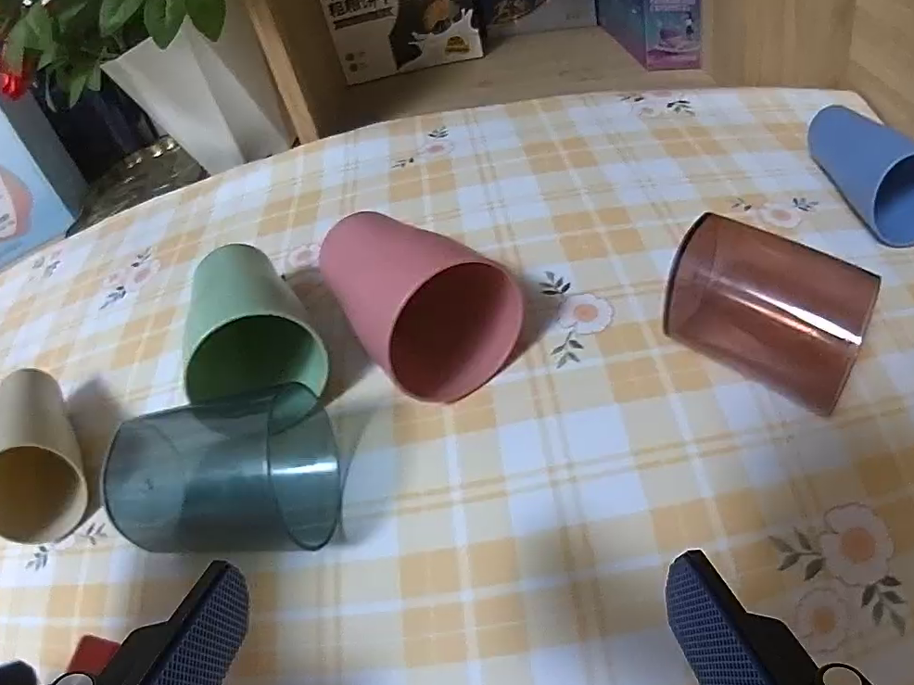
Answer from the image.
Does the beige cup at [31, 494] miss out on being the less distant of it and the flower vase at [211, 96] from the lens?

no

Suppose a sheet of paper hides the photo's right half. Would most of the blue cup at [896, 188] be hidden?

yes

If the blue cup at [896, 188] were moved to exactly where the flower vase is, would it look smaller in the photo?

yes

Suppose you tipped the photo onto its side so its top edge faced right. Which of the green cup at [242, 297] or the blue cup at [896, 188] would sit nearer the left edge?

the green cup

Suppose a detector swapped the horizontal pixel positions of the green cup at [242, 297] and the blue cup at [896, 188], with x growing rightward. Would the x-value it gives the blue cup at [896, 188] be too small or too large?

too small

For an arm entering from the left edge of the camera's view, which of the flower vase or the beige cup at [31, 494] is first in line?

the beige cup

